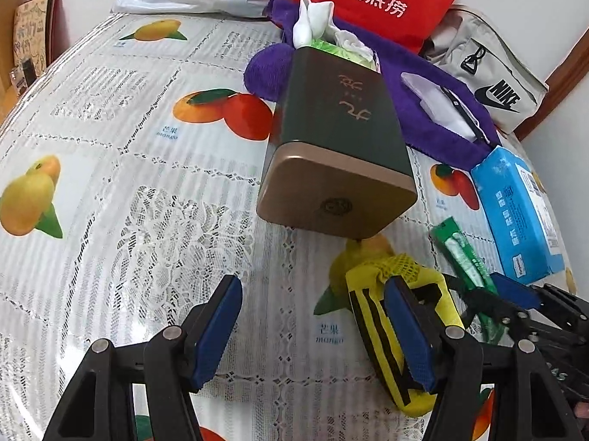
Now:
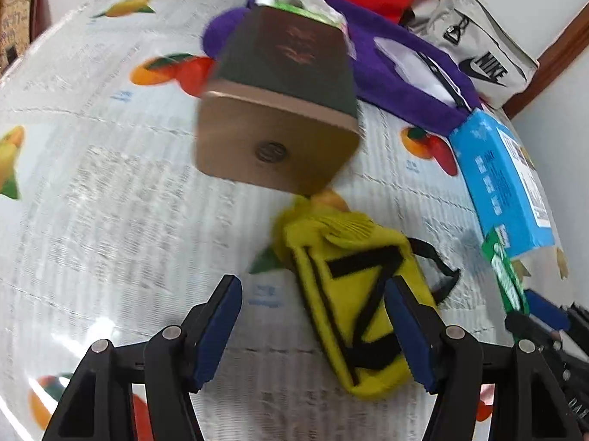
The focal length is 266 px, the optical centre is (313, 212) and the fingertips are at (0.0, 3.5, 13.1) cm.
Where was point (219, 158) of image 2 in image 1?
[286, 210]
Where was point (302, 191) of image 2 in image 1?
[356, 236]
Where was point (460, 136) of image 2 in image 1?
[481, 172]
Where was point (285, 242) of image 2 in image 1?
[347, 287]
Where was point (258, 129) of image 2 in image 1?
[327, 187]
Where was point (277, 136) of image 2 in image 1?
[344, 193]
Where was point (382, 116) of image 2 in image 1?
[413, 155]
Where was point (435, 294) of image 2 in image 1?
[463, 320]
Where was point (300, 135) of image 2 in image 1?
[365, 193]
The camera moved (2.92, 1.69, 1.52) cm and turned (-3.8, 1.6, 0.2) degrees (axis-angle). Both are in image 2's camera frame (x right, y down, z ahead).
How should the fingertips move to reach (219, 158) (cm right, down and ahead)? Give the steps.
Same point in image 1: (286, 210)
Lens distortion: too large to triangulate
Estimated depth ~ 13.3 cm
Right of the camera ~ -5.0 cm
Down from the camera ~ -2.8 cm
Offset = (right, down, depth) - fingertips = (-5.0, -2.8, 13.3) - (0.0, 3.5, 13.1) = (-5.0, -6.3, 0.2) cm
Between the fingers? no
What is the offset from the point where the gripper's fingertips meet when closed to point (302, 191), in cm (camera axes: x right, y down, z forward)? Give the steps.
Same point in image 1: (356, 236)
Lens distortion: small
With the camera's turn undone = (356, 236) rotated by (3.8, -1.6, -0.2) degrees = (348, 218)
Disparity in x = 348 - 302 = 46 px
Pixels from centre = 348 - 313 = 35 px
Depth = (focal length * move right - pixels from centre * move ahead) / disparity = (266 * 2.92 - 35 * 1.52) / 46 = (776.72 - 53.2) / 46 = 723.52 / 46 = 15.7 cm
Right of the camera = (x - centre x) * depth / focal length = (302 - 313) * 15.7 / 266 = -0.6 cm
Down from the camera = (y - centre y) * depth / focal length = (191 - 212) * 15.7 / 266 = -1.2 cm
Offset = (right, down, depth) - fingertips = (-0.6, -1.2, 15.7) - (0.0, 3.5, 13.1) = (-0.6, -4.7, 2.6) cm
Between the fingers? no
